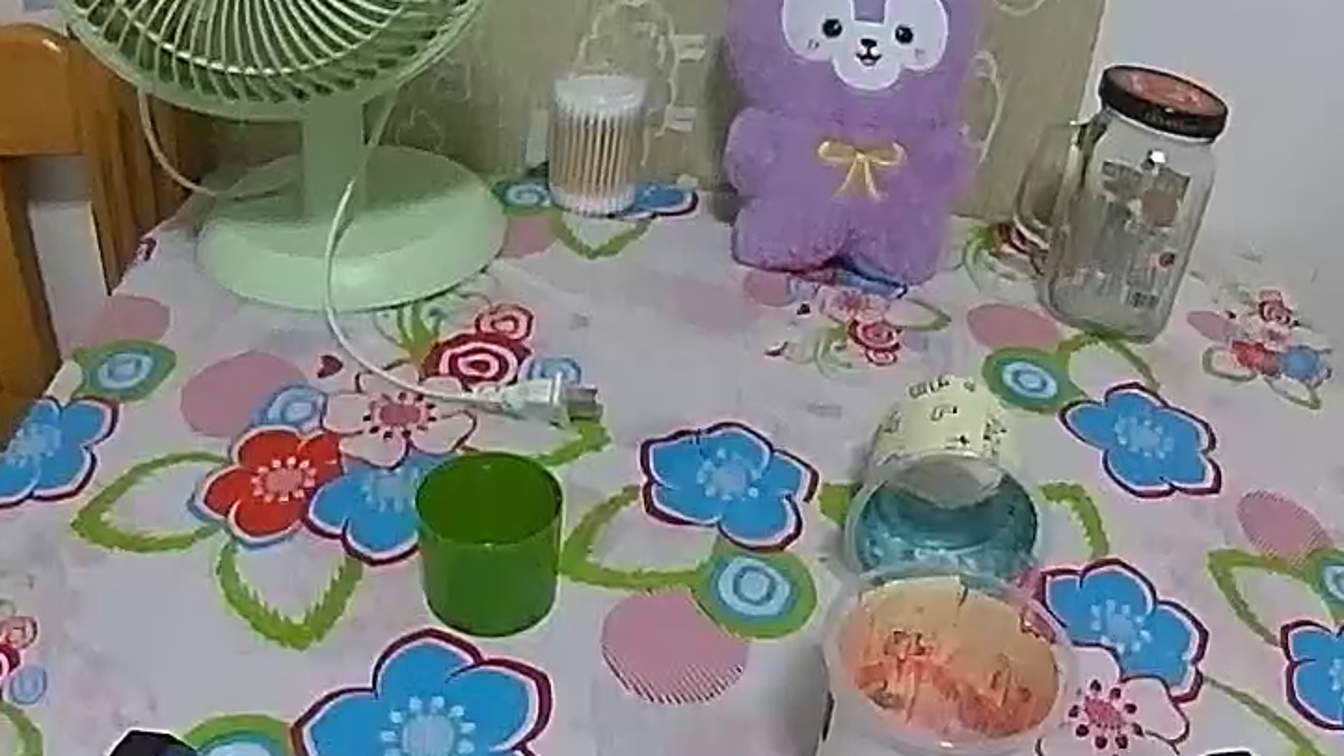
Suppose the green cup is to be moved into the purple plush toy's column of the photo. Is the needed shift toward the right?
[A] yes
[B] no
A
If the photo is flipped horizontally, on which side of the green cup would the purple plush toy appear: right or left?
[A] right
[B] left
B
